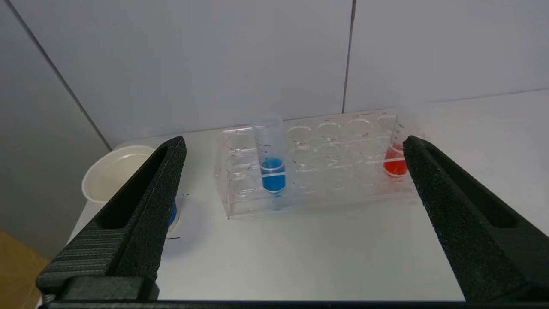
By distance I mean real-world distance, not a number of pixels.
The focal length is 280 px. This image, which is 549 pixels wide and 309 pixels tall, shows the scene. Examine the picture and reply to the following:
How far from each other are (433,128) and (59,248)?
3.323 ft

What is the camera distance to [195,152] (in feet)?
1.49

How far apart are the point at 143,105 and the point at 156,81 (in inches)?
2.06

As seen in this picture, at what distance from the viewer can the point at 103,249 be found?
0.217ft

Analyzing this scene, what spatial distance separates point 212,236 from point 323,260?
0.13 metres

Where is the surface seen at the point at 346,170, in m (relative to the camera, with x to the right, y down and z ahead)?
(0.100, 0.024, 0.371)

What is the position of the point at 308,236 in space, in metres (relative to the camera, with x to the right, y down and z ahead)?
(0.043, 0.098, 0.324)

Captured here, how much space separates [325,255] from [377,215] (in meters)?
0.08

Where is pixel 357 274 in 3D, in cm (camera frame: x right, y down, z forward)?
(9.0, 12.7, 28.7)

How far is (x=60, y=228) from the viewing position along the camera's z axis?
0.72 meters

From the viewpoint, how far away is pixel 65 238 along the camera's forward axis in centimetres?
76.6

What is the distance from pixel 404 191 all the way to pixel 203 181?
0.902ft

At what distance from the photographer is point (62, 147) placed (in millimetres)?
513

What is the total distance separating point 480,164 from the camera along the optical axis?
14.88 inches

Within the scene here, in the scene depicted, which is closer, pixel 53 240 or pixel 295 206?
pixel 295 206

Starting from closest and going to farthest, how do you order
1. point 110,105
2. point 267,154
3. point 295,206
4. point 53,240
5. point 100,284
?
point 100,284, point 267,154, point 295,206, point 110,105, point 53,240

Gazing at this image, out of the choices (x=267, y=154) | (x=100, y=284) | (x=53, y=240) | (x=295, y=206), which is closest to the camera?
(x=100, y=284)

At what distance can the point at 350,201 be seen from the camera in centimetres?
35.5

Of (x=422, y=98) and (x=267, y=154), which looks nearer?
(x=267, y=154)

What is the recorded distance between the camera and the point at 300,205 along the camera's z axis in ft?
1.17

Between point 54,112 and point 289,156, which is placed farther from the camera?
point 54,112

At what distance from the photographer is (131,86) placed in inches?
16.20

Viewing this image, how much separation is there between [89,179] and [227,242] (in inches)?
6.65
